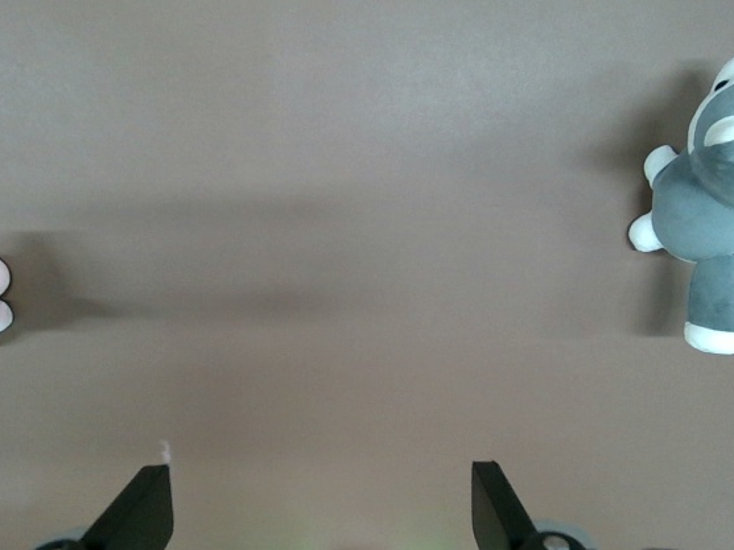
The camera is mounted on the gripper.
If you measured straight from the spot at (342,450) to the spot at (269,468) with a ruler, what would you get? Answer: 0.099 m
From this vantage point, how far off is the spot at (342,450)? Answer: 0.642 m
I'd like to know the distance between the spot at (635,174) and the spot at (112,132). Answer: 0.563 m
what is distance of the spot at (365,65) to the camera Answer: 0.525 m
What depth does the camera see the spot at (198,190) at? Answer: 0.559 m
